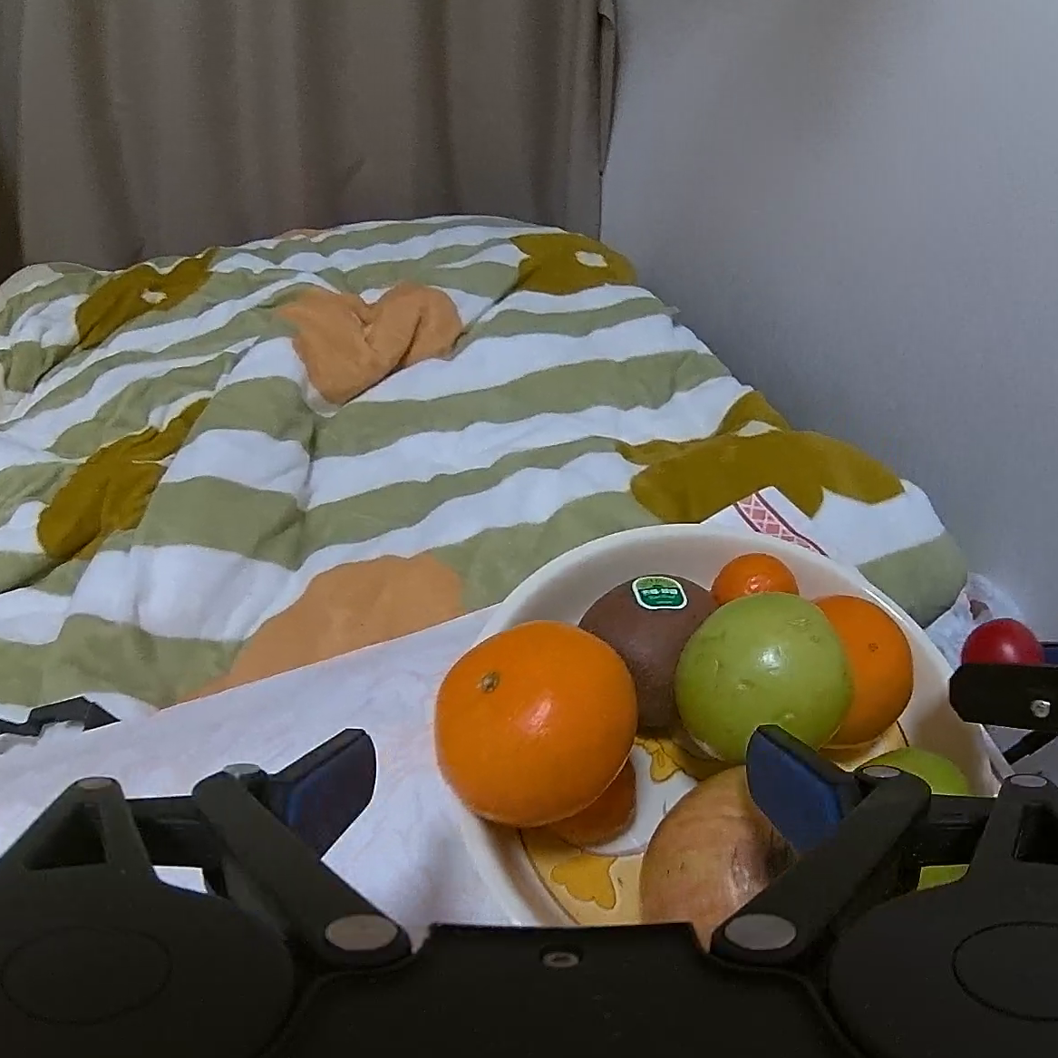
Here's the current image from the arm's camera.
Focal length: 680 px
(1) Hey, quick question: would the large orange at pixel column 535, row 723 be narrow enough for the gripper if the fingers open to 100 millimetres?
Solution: Yep.
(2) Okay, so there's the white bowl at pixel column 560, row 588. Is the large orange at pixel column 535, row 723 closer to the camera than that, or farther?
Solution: Closer.
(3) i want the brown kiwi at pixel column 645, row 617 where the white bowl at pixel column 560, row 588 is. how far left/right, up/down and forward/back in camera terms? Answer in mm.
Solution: Left: 29 millimetres, up: 10 millimetres, forward: 24 millimetres.
